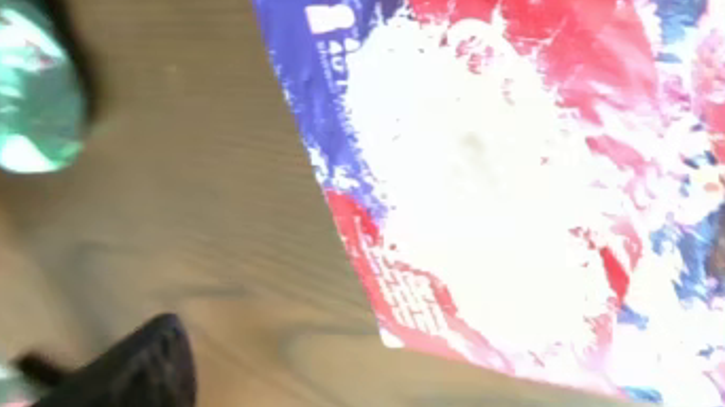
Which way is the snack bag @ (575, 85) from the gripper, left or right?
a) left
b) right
b)

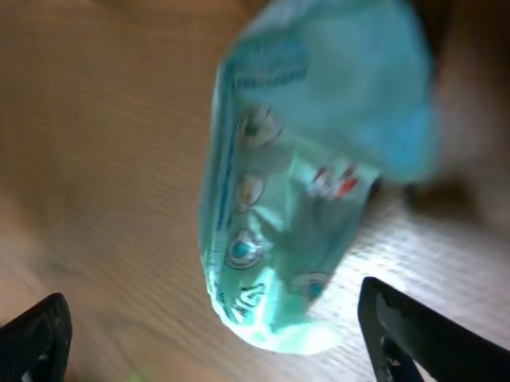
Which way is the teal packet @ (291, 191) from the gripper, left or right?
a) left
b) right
b)

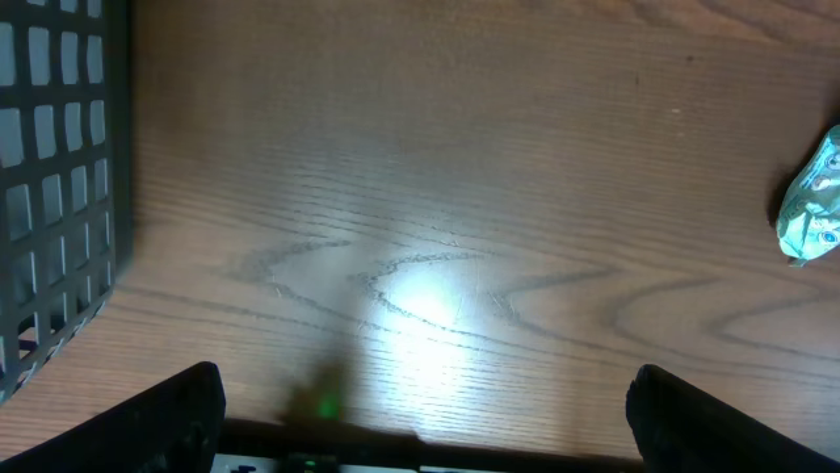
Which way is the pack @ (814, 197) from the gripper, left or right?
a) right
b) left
a)

